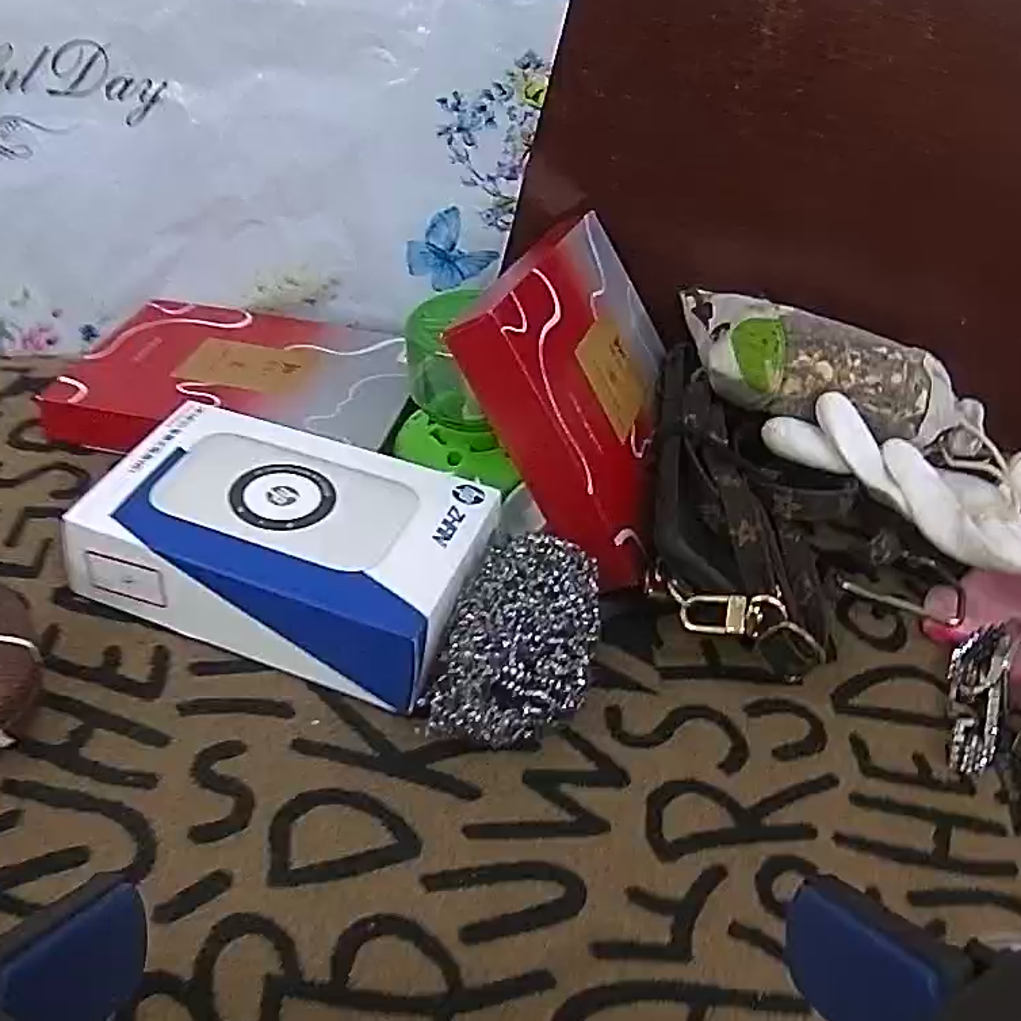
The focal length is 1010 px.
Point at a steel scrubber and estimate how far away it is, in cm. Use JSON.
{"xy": [515, 657], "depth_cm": 27.6}
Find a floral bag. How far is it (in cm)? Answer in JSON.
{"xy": [75, 102], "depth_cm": 35.9}
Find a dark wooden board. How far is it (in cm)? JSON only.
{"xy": [955, 169], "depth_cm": 35.8}
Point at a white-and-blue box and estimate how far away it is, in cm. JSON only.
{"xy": [278, 562], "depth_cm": 28.0}
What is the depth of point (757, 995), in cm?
23.5
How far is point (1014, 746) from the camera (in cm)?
30.5
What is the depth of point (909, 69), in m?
0.333
